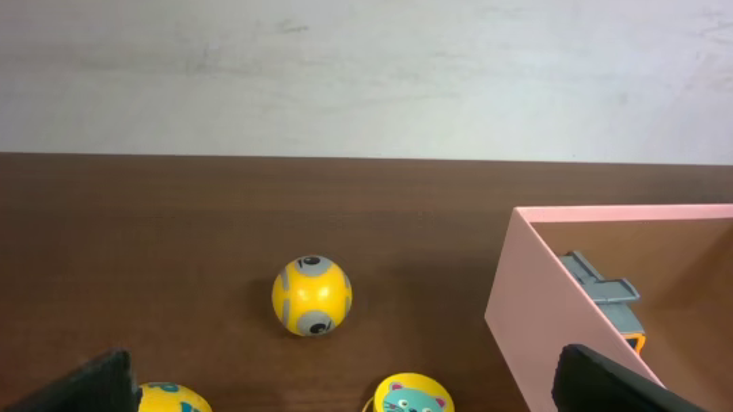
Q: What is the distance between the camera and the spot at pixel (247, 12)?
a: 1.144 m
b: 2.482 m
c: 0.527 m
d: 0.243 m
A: c
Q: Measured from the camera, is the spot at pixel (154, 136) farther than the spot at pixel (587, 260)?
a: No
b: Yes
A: b
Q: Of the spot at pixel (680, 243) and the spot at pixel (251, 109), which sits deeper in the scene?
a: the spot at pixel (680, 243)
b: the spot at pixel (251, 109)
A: b
